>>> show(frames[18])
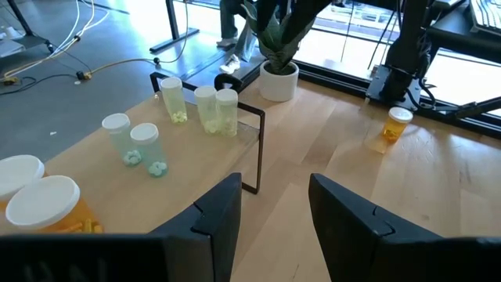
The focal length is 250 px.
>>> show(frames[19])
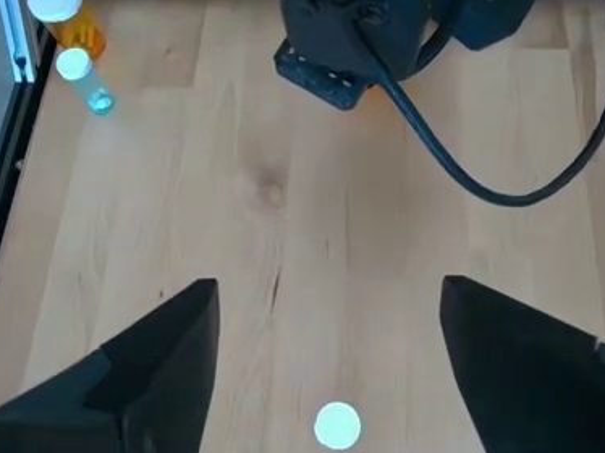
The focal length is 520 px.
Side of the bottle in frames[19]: left.
